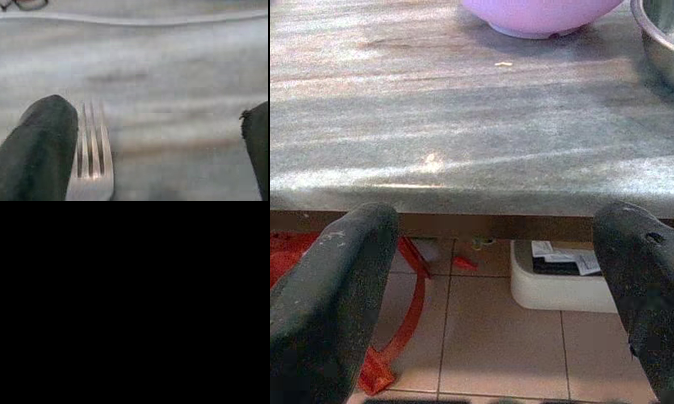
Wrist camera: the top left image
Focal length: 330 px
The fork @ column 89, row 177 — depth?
16cm.
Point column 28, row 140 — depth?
7cm.
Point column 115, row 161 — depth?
17cm.
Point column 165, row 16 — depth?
30cm.
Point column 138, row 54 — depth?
25cm.
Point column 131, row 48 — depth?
26cm.
